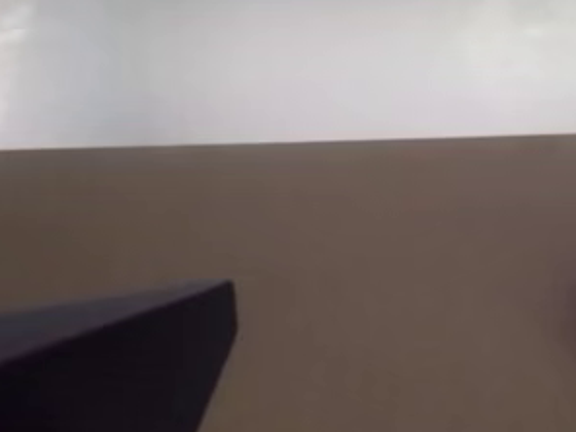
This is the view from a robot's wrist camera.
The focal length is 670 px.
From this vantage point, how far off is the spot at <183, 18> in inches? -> 26 inches
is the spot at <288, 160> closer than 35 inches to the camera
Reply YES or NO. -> YES
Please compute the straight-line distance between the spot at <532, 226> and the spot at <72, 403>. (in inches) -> 22 inches
